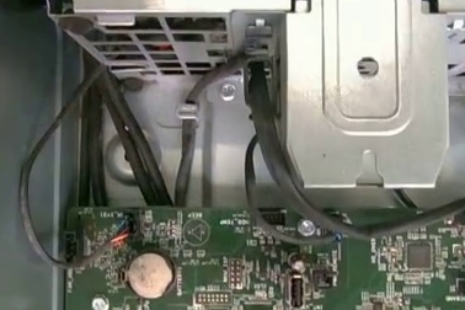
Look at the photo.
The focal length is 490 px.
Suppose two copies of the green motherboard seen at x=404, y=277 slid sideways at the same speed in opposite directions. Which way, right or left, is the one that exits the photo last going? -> left
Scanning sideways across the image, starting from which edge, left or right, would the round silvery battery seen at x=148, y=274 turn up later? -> right
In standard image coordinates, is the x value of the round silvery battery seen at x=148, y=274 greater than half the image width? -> no
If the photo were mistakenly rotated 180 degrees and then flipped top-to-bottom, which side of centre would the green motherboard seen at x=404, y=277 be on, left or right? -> left
